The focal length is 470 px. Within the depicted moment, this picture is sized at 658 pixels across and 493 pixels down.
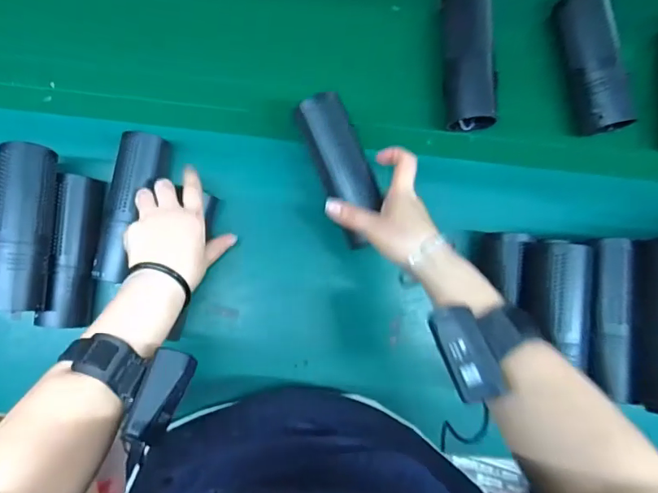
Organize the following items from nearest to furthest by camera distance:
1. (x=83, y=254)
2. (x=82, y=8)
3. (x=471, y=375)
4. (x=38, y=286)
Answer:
(x=471, y=375) < (x=38, y=286) < (x=83, y=254) < (x=82, y=8)

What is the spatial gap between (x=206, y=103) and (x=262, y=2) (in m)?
0.158

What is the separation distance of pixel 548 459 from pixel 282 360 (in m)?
0.275

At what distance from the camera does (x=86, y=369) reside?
0.329 m

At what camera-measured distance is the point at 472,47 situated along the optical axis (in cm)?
58.8

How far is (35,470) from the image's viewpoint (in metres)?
0.269

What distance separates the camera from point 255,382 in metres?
0.526

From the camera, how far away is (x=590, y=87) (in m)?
0.615

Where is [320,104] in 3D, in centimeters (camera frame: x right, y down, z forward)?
(-1.2, -14.8, 50.2)

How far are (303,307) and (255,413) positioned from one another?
0.169 metres

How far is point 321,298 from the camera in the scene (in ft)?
1.872

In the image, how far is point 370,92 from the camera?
2.201 feet

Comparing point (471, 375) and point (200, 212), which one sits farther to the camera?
point (200, 212)

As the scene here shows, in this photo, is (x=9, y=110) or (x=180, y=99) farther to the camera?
(x=180, y=99)

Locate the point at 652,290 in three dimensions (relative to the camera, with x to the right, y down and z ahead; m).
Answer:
(0.293, 0.042, 0.488)

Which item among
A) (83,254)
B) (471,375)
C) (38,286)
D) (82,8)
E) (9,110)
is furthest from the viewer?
(82,8)

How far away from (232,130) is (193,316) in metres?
0.306

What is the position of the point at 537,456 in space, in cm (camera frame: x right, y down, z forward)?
(14.7, 15.4, 36.7)

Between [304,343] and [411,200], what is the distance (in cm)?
20.9

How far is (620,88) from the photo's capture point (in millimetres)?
609

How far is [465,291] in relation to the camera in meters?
0.413

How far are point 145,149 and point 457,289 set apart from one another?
0.340m
